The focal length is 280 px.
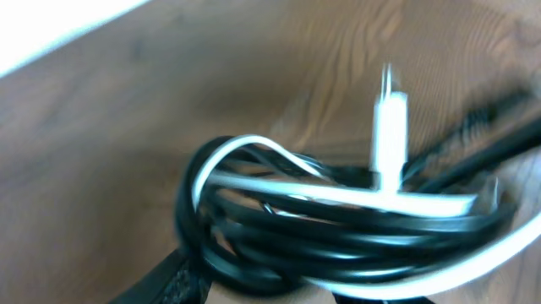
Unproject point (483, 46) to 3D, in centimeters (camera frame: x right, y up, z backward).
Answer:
(37.5, 18.8, -48.4)

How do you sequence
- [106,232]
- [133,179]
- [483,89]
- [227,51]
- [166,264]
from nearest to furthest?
[166,264], [106,232], [133,179], [227,51], [483,89]

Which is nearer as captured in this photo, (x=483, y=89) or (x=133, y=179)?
(x=133, y=179)

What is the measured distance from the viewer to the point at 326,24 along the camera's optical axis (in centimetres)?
45.9

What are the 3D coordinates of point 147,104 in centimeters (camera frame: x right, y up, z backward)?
(-15.1, 5.8, -33.0)

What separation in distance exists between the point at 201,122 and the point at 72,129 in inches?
5.49

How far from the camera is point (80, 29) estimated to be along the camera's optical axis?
37.6cm

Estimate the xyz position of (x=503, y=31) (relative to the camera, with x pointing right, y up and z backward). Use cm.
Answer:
(44.1, 23.1, -52.0)

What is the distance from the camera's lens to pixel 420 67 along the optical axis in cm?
43.0

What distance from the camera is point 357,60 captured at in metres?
0.42

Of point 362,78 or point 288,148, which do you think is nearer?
point 288,148

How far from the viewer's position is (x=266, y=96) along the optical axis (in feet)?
1.18

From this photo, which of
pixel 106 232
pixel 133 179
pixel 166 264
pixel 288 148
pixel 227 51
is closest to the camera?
pixel 166 264

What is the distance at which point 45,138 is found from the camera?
0.29 meters

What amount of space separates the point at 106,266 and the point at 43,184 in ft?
0.36

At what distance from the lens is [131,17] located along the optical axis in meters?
0.41

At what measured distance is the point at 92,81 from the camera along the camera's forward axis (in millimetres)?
337

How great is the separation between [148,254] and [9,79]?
0.916ft

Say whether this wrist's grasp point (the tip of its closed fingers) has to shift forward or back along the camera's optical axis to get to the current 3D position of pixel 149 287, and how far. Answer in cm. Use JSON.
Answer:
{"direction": "back", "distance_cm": 3.6}

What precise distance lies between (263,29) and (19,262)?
0.40 m

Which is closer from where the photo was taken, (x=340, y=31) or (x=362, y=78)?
(x=362, y=78)

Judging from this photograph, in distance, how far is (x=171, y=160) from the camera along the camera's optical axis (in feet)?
0.97

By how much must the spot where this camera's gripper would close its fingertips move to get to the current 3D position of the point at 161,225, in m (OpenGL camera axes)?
(-0.105, -0.036, -0.163)

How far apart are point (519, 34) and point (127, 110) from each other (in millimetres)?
698

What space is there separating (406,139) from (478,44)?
29.9 centimetres

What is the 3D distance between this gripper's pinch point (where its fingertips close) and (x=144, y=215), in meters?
0.21

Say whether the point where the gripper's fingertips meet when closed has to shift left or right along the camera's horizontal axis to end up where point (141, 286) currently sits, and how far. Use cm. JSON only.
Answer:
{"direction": "left", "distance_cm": 2.7}
